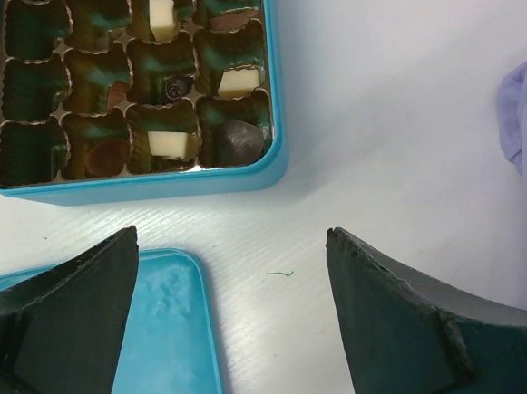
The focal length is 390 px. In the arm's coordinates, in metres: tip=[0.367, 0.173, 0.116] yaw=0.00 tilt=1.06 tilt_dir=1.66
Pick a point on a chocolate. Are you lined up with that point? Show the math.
Chocolate: pixel (238, 136)
Where the gripper would land, going straight down: (259, 243)
Gap right in the picture ≈ -0.010 m
Gap up in the picture ≈ 0.066 m
Picture right, in the arm's axes = (cos(yaw), sin(yaw)) = (cos(0.00), sin(0.00)) = (1.000, 0.000)
Picture up, in the arm's axes = (-sin(yaw), cos(yaw)) = (0.000, 1.000)
Move = gap right × picture right + gap up × picture up = -0.010 × (1.000, 0.000) + 0.066 × (0.000, 1.000) = (-0.010, 0.066) m
Goal = tip + move = (0.367, 0.173) + (-0.010, 0.066) = (0.357, 0.239) m
Length of the move = √((-0.010)² + 0.066²) = 0.067 m
Lined up (within 0.02 m)? 0.067 ≥ 0.02, so no
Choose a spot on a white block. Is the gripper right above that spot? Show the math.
White block: pixel (163, 22)
Where the gripper would land, going straight down: (259, 243)
Gap right in the picture ≈ -0.056 m
Gap up in the picture ≈ 0.140 m
Picture right, in the arm's axes = (cos(yaw), sin(yaw)) = (cos(0.00), sin(0.00)) = (1.000, 0.000)
Picture up, in the arm's axes = (-sin(yaw), cos(yaw)) = (0.000, 1.000)
Move = gap right × picture right + gap up × picture up = -0.056 × (1.000, 0.000) + 0.140 × (0.000, 1.000) = (-0.056, 0.140) m
Goal = tip + move = (0.367, 0.173) + (-0.056, 0.140) = (0.311, 0.313) m
Length of the move = √((-0.056)² + 0.140²) = 0.151 m
Lined up (within 0.02 m)? 0.151 ≥ 0.02, so no
